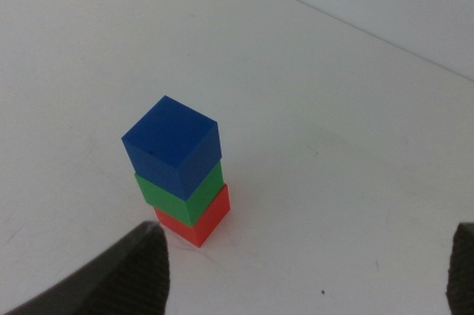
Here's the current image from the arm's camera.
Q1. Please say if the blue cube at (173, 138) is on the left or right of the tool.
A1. The blue cube at (173, 138)? left.

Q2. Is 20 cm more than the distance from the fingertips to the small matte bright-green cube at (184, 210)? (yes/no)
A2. No.

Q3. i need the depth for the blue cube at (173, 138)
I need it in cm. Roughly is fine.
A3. Around 35 cm.

